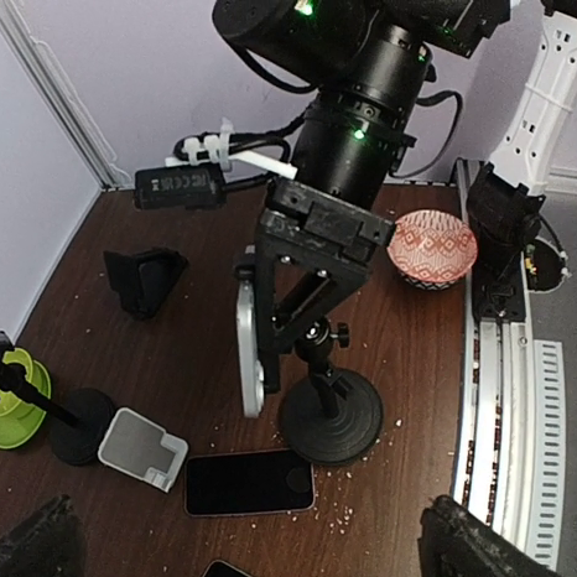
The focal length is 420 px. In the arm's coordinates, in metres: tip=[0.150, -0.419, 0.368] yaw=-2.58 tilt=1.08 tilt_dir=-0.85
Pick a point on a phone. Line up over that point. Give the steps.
Phone: pixel (263, 482)
Spot straight below the gripper: (345, 557)
Gap right in the picture ≈ -0.085 m
Gap up in the picture ≈ 0.089 m
Picture right, in the arm's axes = (cos(yaw), sin(yaw)) = (cos(-2.58), sin(-2.58)) = (-0.846, -0.533)
Picture up, in the arm's axes = (-sin(yaw), cos(yaw)) = (0.533, -0.846)
Move = gap right · picture right + gap up · picture up = -0.085 · (-0.846, -0.533) + 0.089 · (0.533, -0.846) = (0.119, -0.030) m
New position = tip + move = (0.150, -0.419) + (0.119, -0.030) = (0.269, -0.449) m
Length of the move = √(0.119² + (-0.030)²) = 0.123 m
Lined up to begin with (within 0.02 m)? 0.123 ≥ 0.02, so no
